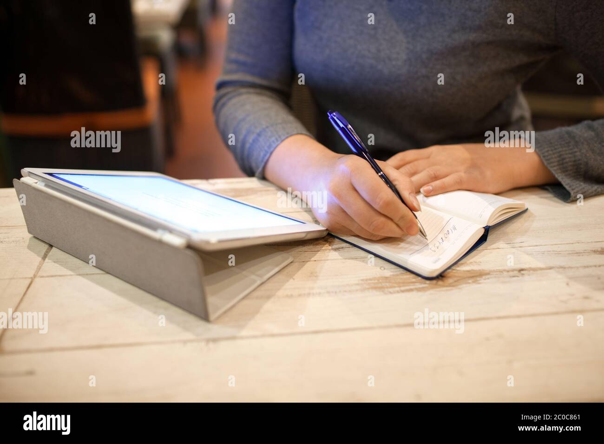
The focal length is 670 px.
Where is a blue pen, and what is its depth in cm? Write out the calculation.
Position in the image: (364, 154)
Endpoints: (330, 110), (426, 239)
Apparent span = √((426 - 330)² + (239 - 110)²) = 161 px
True span ≈ 13.7 cm
Depth = focal length × true span / apparent span = 670 × 13.7 / 161 = 57.0 cm
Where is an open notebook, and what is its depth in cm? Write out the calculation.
Position in the image: (443, 231)
Endpoints: (374, 254), (521, 202)
Apparent span = √((521 - 374)² + (254 - 202)²) = 156 px
True span ≈ 13.0 cm
Depth = focal length × true span / apparent span = 670 × 13.0 / 156 = 55.8 cm
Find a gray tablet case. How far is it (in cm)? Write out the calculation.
Position in the image: (145, 252)
Endpoints: (22, 208), (254, 288)
Apparent span = √((254 - 22)² + (288 - 208)²) = 245 px
True span ≈ 18.4 cm
Depth = focal length × true span / apparent span = 670 × 18.4 / 245 = 50.3 cm
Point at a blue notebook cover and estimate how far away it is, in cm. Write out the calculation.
Position in the image: (438, 275)
Endpoints: (332, 235), (527, 210)
Apparent span = √((527 - 332)² + (235 - 210)²) = 197 px
True span ≈ 16.4 cm
Depth = focal length × true span / apparent span = 670 × 16.4 / 197 = 55.8 cm
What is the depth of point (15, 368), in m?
0.444
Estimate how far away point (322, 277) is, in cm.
52.0
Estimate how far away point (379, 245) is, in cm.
55.1
